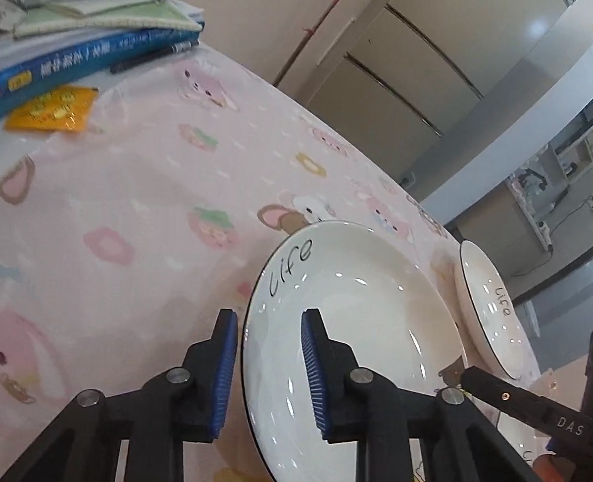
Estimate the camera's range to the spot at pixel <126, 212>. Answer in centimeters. Looks like 14.0cm.
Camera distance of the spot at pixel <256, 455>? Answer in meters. 0.116m or so.
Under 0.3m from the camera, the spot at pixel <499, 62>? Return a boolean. False
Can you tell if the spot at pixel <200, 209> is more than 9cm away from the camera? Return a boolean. True
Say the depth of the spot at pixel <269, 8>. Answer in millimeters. Its depth is about 1078mm.
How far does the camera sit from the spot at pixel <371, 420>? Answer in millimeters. 64mm, roughly.
